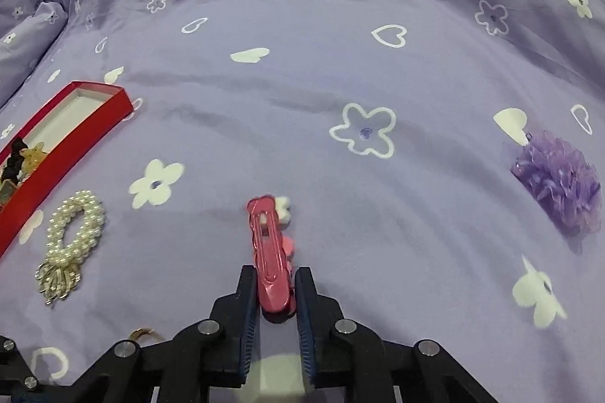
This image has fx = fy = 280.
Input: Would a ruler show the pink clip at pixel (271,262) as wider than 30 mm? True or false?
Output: false
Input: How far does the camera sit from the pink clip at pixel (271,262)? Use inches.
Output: 5.0 in
